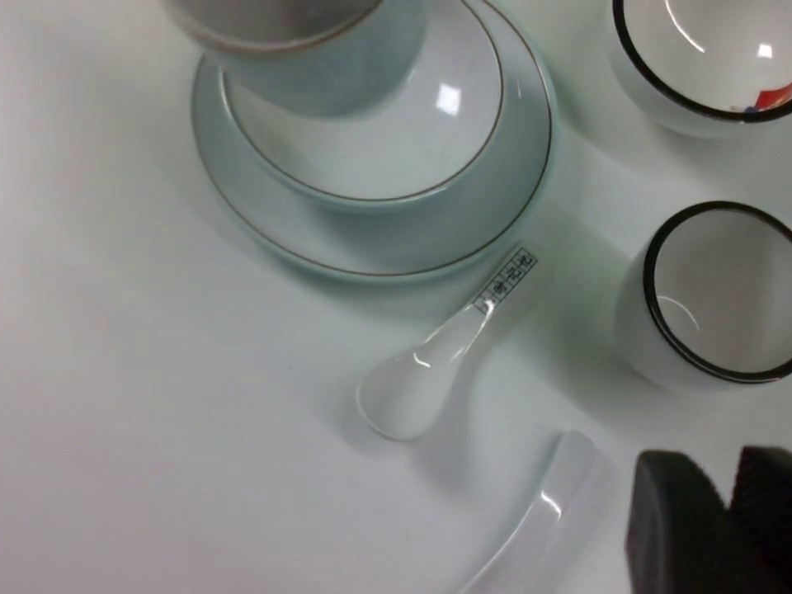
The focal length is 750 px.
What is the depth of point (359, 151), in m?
0.368
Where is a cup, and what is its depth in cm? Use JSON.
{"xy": [720, 304], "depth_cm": 36.1}
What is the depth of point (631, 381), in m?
0.376
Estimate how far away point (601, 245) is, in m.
0.396
